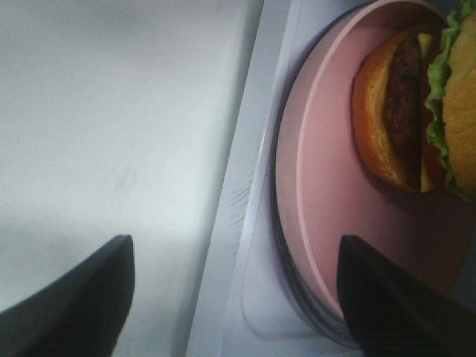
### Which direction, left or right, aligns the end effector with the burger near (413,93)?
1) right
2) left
1)

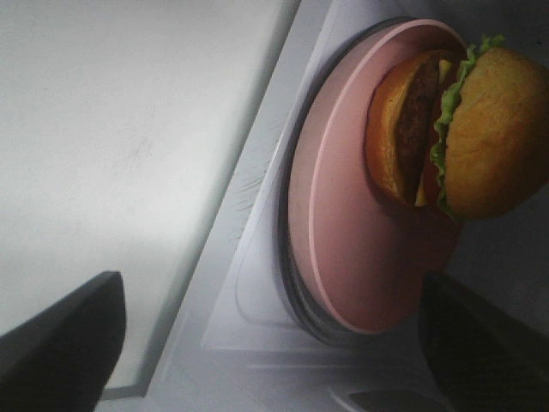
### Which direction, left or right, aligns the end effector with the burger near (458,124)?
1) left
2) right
2)

